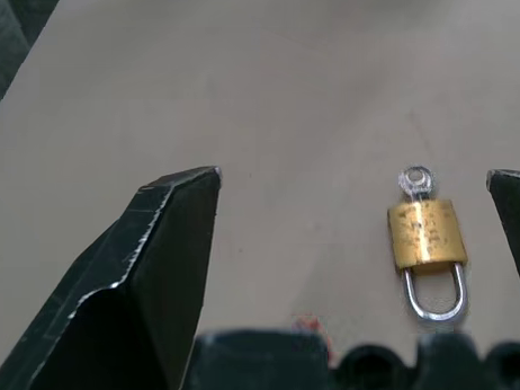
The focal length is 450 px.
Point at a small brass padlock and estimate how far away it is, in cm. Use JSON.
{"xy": [423, 223], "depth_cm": 13.9}
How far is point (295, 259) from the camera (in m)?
0.139
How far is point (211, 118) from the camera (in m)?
0.182
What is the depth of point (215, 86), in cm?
19.4
